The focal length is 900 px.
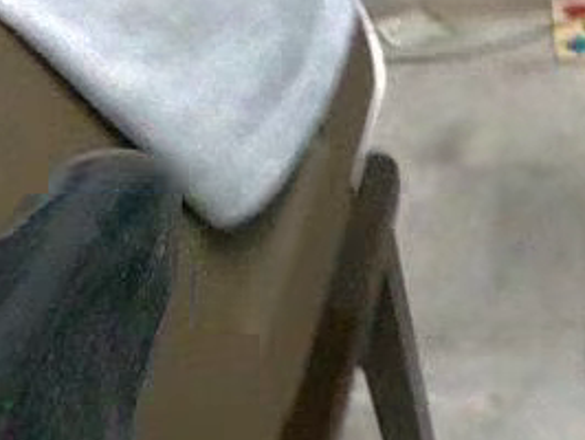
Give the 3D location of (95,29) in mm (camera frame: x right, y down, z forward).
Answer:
(-57, -56, 269)

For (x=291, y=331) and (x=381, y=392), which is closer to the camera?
(x=291, y=331)

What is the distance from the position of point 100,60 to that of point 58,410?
20.9 cm

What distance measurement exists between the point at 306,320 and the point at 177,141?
119 mm

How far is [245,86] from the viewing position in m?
0.30

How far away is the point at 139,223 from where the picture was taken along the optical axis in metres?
0.09

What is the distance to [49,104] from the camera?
26.3 cm

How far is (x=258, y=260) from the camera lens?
0.34 metres

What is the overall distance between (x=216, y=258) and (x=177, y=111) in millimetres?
58

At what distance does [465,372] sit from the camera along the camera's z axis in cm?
98.6

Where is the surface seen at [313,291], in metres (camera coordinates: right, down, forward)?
(0.009, 0.030, 0.386)

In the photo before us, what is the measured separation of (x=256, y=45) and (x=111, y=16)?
54mm

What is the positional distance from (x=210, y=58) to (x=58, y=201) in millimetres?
215

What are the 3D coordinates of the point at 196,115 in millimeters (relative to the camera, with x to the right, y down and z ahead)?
(-30, -33, 290)

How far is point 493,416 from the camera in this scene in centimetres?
94.0

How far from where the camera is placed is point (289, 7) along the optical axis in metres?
0.32

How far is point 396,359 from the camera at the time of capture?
73.5cm

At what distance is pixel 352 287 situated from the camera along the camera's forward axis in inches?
21.13

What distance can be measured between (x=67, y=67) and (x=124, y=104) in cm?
2.0
